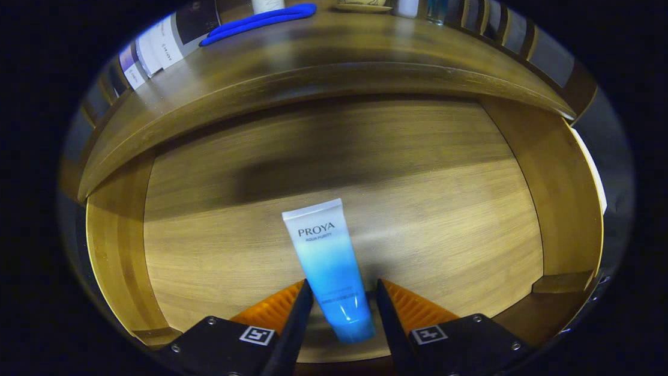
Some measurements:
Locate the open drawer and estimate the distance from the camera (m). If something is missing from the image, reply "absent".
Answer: 433,217, 0.154m
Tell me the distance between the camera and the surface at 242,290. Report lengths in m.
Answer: 0.138m
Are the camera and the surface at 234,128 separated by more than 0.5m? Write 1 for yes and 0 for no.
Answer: 0
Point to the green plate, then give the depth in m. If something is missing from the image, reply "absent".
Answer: absent
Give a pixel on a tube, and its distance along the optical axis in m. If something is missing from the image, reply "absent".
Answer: 329,265, 0.114m
